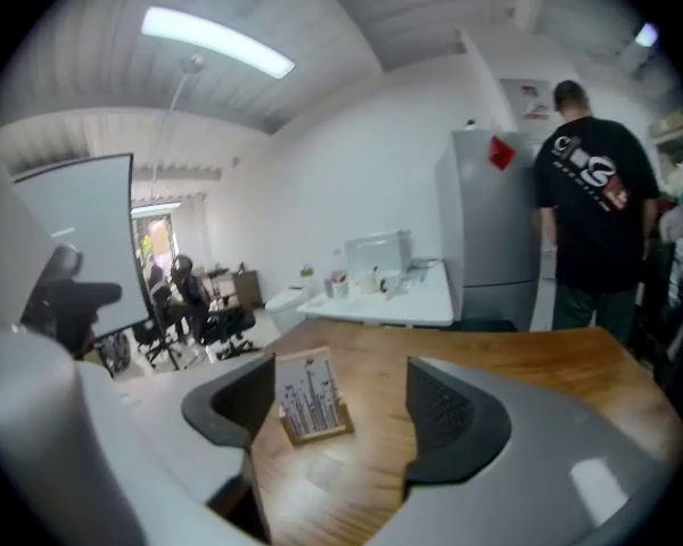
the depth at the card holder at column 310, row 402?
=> about 21.8 cm
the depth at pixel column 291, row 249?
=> about 234.6 cm
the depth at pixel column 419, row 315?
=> about 51.0 cm
